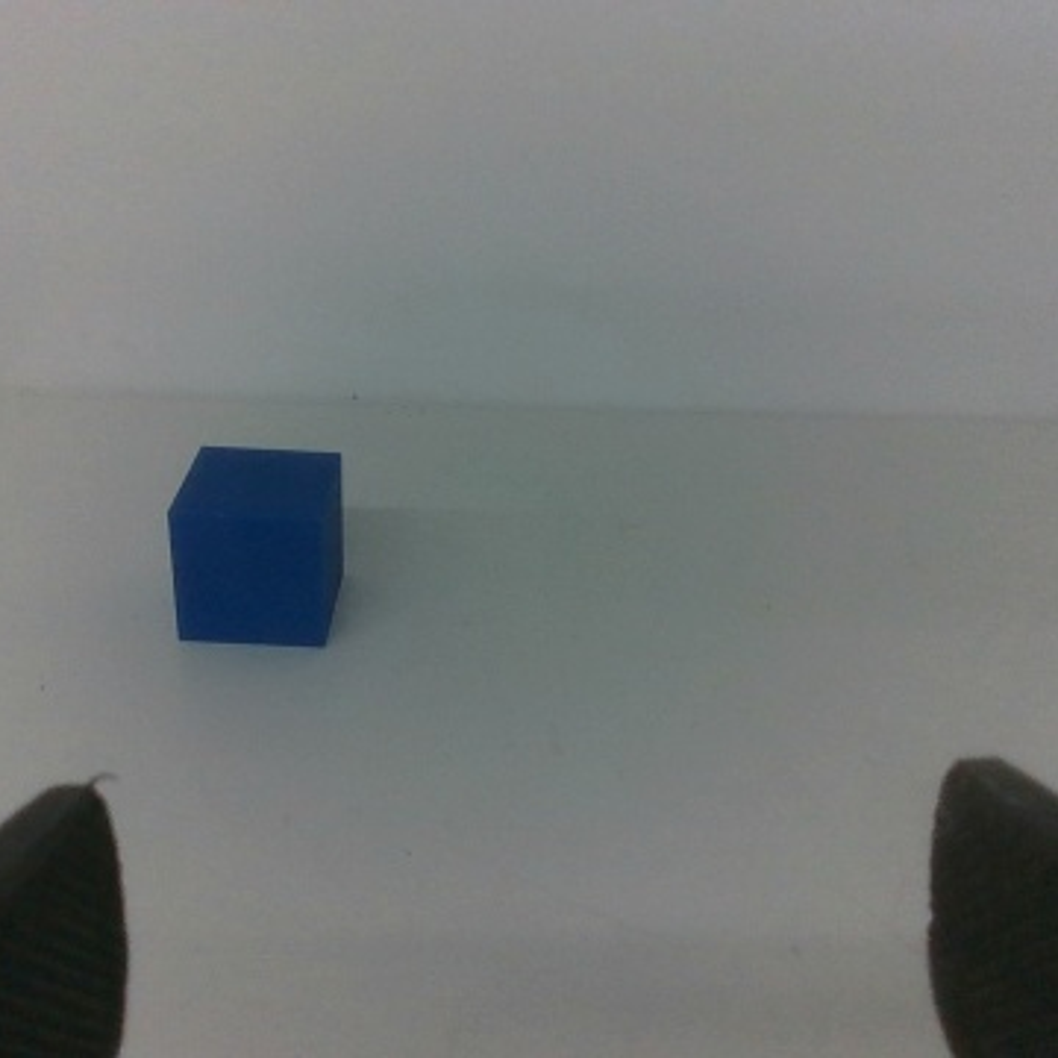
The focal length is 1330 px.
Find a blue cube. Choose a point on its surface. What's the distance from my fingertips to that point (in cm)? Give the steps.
Where the fingertips would meet: pixel (538, 855), depth ≈ 11.9 cm
Blue cube: pixel (257, 512), depth ≈ 43.4 cm
Ahead = object depth - fingertip depth = 43.4 - 11.9 = 31.5 cm
Right of the fingertips ≈ -8.2 cm
Down from the fingertips ≈ -3.6 cm
Straight-line distance = √(ahead² + right² + down²) = √(31.5² + (-8.2)² + (-3.6)²) = 32.7 cm
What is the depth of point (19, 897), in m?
0.10
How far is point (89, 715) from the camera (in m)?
0.42
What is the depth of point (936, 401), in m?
0.65
